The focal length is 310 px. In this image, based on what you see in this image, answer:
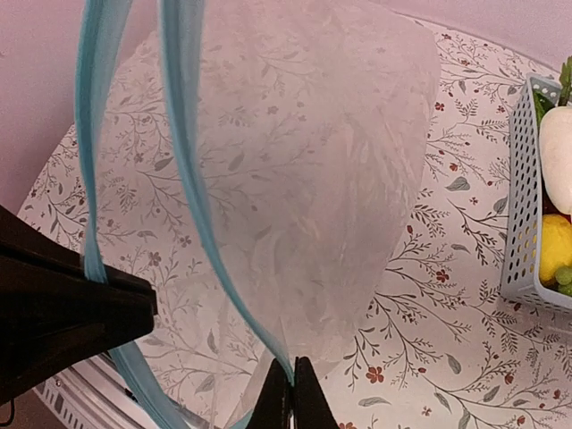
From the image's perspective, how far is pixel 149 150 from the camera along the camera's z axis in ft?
1.351

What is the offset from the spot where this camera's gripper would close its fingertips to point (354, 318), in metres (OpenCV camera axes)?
(0.066, 0.054, 0.196)

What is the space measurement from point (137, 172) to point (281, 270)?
0.251m

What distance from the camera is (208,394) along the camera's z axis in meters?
0.272

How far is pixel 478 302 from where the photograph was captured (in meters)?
0.270

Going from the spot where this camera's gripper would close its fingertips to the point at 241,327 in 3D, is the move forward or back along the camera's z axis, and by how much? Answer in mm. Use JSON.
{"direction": "forward", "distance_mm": 205}

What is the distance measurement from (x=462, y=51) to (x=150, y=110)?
54.0cm

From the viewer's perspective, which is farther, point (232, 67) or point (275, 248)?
point (232, 67)

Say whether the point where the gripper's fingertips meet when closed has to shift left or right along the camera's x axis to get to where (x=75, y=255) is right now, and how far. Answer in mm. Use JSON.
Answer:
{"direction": "left", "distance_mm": 65}

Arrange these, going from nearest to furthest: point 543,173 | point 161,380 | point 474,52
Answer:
point 543,173
point 161,380
point 474,52

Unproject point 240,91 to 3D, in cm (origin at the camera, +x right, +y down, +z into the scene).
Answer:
(-7.3, -19.0, 45.0)

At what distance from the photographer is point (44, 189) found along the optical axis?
0.425m

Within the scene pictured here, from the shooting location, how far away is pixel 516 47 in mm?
417

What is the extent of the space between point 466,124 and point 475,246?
0.570 feet

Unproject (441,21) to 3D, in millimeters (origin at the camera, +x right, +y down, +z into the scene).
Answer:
(300, -371, 460)

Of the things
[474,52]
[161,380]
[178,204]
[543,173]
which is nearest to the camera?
[543,173]

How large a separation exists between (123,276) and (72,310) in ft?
0.064

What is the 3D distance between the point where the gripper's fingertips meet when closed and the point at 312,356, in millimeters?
211

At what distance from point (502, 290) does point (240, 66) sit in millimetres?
502

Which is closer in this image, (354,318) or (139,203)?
(354,318)

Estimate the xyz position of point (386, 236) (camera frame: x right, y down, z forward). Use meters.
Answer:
(0.106, 0.025, 0.314)

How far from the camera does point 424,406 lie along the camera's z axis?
23.9 cm

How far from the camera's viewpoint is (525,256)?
8.99 inches

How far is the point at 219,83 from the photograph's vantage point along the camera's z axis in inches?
18.46

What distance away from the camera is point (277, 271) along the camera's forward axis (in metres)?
0.324

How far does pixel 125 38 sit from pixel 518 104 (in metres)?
0.777

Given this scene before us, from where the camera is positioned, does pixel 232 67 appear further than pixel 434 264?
Yes
